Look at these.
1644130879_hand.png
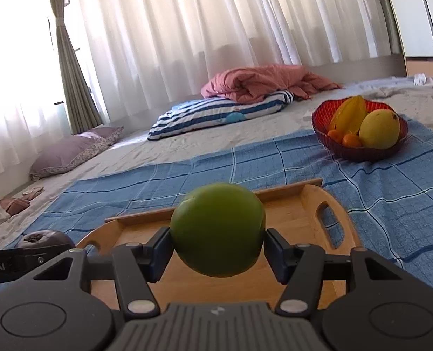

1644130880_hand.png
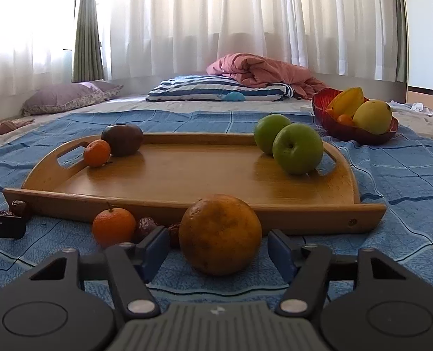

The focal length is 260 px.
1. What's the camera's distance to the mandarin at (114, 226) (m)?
0.17 m.
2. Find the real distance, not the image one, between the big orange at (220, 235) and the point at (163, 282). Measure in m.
0.05 m.
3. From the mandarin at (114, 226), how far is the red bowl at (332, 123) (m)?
0.47 m.
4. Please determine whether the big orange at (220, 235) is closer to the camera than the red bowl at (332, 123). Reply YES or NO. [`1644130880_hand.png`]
YES.
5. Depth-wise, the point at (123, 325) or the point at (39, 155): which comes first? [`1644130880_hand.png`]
The point at (123, 325).
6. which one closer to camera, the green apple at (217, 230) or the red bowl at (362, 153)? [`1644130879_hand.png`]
The green apple.
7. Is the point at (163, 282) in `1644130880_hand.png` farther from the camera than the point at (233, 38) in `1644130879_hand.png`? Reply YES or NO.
NO.
